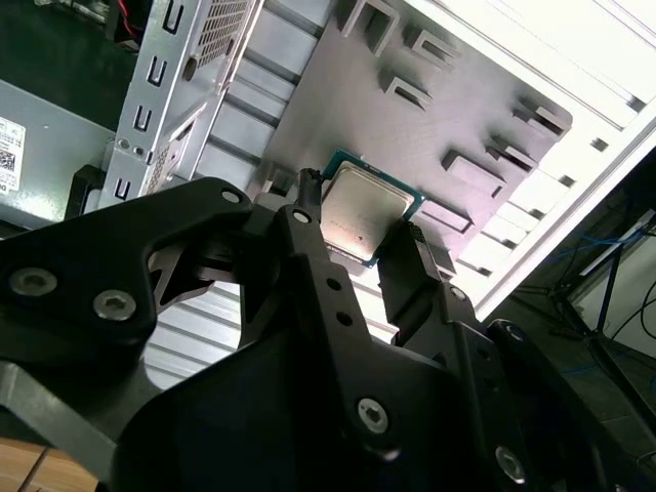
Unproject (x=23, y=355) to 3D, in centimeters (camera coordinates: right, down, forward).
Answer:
(-4.6, 1.7, 6.1)

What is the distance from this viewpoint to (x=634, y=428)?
2.085 meters

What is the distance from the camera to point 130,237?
82 millimetres

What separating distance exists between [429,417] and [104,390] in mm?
57

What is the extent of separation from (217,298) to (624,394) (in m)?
1.163

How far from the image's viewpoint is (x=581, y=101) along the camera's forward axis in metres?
0.338

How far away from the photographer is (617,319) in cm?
142.5

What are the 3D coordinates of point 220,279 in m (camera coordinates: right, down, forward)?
(-0.030, 0.010, 0.115)

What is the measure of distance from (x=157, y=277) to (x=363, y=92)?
279 millimetres

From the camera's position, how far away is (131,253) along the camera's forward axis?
0.256 ft

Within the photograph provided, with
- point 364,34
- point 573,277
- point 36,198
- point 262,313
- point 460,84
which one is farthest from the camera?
point 573,277

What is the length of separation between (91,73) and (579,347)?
6.174 ft

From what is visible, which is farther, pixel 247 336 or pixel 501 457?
pixel 247 336

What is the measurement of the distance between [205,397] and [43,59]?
33.4cm

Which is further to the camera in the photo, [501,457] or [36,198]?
[36,198]

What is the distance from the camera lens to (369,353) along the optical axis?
3.05 inches

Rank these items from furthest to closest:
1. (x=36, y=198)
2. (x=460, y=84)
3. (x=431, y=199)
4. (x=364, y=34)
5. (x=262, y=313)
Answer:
(x=431, y=199) > (x=460, y=84) > (x=364, y=34) > (x=36, y=198) > (x=262, y=313)

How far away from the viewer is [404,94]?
0.314 metres

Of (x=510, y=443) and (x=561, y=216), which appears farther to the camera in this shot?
(x=561, y=216)

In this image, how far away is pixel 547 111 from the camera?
0.313 metres

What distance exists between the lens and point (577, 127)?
0.350m

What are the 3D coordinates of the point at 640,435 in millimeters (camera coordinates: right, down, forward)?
(1655, 1006, 2117)
